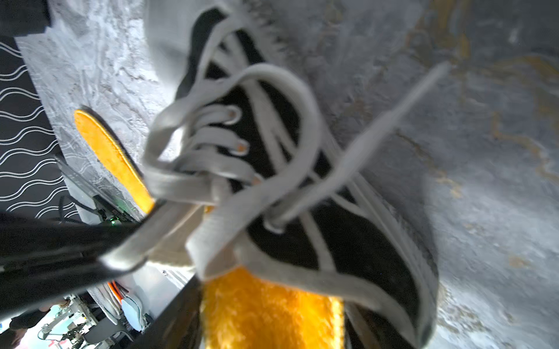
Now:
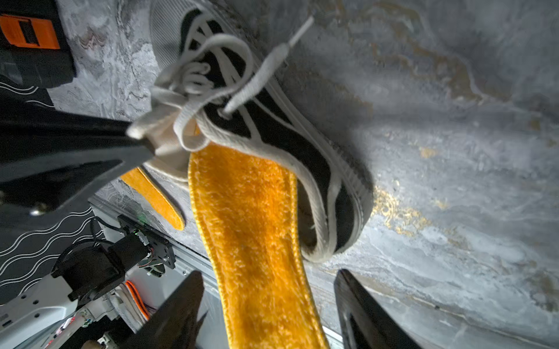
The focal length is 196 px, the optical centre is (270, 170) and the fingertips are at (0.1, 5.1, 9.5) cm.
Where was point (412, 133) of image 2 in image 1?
[505, 235]
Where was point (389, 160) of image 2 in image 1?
[458, 253]
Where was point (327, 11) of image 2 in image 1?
[439, 46]
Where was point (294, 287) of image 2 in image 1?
out of view
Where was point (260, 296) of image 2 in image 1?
out of view
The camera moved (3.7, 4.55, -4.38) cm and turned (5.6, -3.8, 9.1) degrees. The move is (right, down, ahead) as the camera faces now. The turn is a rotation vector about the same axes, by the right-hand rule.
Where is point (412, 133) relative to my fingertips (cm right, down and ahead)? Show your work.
Match in image 1: (505, 235)
Lens distortion: small
Corrected for the turn = (505, 235) rotated by (-5.6, 3.8, -9.1) degrees = (558, 220)
Shift in x = 558 - 412 = 146 px
Pixels from centre = 558 - 270 = 288 px
Depth = (focal length * move right - pixels from centre * move ahead) / shift = (196 * 3.7 - 288 * (-4.38)) / 146 = (725.2 - (-1261.44)) / 146 = 1986.64 / 146 = 13.6 cm
Right of the camera ≈ 9.8 cm
Down from the camera ≈ -2.4 cm
Offset = (right, down, depth) - fingertips = (9.8, -2.4, 13.6) - (0.1, 5.1, 9.5) = (9.7, -7.5, 4.1) cm
Between the fingers? no
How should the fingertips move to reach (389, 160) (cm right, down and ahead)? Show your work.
Match in image 1: (458, 253)
Lens distortion: small
Corrected for the turn = (458, 253) rotated by (-5.6, 3.8, -9.1) degrees = (508, 248)
Shift in x = 508 - 389 = 119 px
Pixels from centre = 508 - 270 = 238 px
Depth = (focal length * move right - pixels from centre * move ahead) / shift = (196 * 3.7 - 238 * (-4.38)) / 119 = (725.2 - (-1042.44)) / 119 = 1767.64 / 119 = 14.9 cm
Right of the camera = (x - centre x) * depth / focal length = (389 - 270) * 14.9 / 196 = 9.0 cm
Down from the camera = (y - centre y) * depth / focal length = (160 - 170) * 14.9 / 196 = -0.8 cm
Offset = (right, down, depth) - fingertips = (9.0, -0.8, 14.9) - (0.1, 5.1, 9.5) = (8.9, -5.9, 5.4) cm
Between the fingers? no
